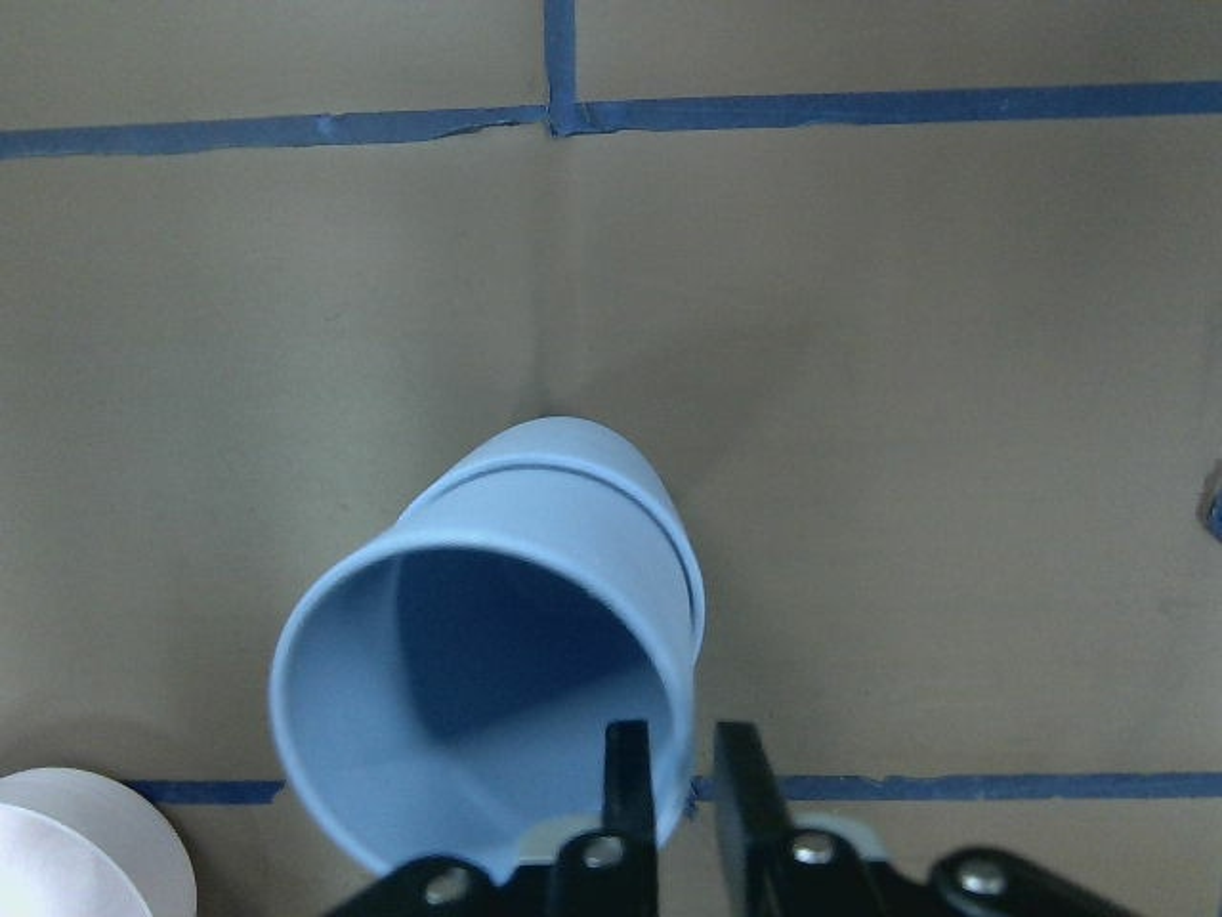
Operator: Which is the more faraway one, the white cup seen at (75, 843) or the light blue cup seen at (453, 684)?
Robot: the white cup
